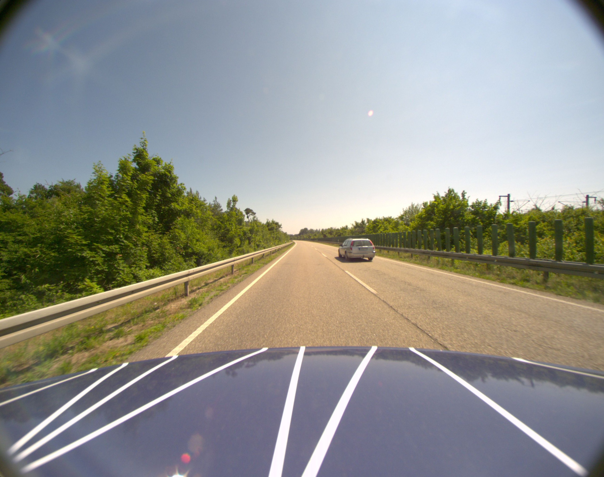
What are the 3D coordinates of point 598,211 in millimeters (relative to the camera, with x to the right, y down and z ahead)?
(24623, -2435, 17666)

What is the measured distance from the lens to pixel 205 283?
8419 mm

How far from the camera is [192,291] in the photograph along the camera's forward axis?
736 cm

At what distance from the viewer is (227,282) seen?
339 inches

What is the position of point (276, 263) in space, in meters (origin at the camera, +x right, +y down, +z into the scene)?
(-1.85, 1.57, 15.01)

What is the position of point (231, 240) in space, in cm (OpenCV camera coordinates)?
(-713, -1, 2096)

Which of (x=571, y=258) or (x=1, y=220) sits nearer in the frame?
(x=571, y=258)

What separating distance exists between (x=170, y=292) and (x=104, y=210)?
218 inches

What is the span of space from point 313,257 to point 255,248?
13.6m

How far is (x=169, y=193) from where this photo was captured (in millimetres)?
13016

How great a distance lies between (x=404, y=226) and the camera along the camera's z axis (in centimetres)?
3307

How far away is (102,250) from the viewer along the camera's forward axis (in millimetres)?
7299

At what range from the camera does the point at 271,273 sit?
419 inches

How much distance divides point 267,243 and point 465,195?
92.9ft

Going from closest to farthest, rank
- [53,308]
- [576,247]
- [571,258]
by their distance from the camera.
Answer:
[53,308] < [571,258] < [576,247]

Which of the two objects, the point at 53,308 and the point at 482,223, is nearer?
the point at 53,308

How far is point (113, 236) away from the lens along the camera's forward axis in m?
7.62

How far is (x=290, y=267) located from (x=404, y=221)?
3307cm

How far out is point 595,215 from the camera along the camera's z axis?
18.2 metres

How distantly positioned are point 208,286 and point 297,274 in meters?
3.77

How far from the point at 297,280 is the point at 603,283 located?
26.7ft

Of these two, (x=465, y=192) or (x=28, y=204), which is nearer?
(x=465, y=192)

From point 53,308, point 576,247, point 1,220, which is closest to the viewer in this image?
point 53,308
